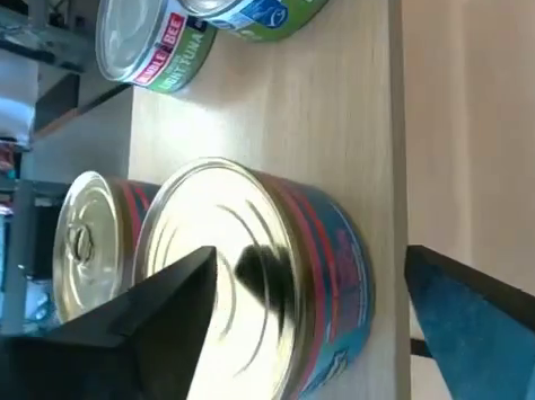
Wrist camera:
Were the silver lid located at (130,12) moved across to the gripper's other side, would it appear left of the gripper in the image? no
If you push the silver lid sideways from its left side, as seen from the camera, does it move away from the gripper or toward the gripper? toward the gripper
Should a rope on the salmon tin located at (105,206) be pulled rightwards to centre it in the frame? yes
